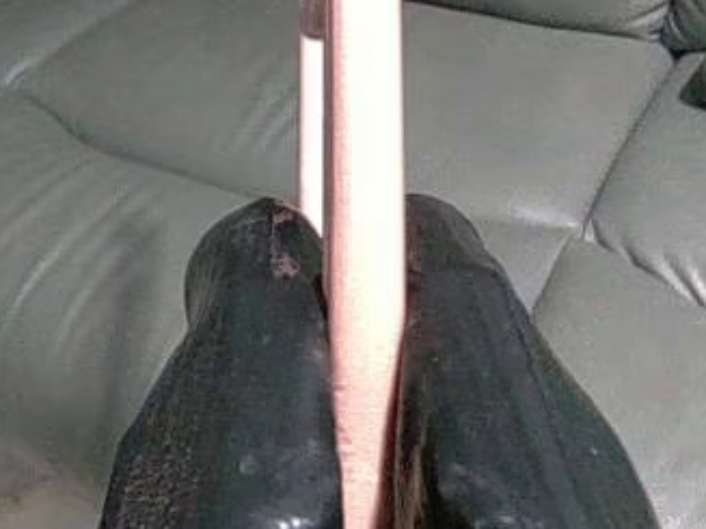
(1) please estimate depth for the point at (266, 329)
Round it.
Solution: about 7 cm
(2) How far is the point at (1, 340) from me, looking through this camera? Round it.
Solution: about 58 cm
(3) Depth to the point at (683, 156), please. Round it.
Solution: about 65 cm
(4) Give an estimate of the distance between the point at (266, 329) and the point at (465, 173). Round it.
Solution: about 59 cm
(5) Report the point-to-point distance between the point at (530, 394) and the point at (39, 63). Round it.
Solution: about 84 cm
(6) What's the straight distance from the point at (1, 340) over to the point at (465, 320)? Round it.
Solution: about 56 cm
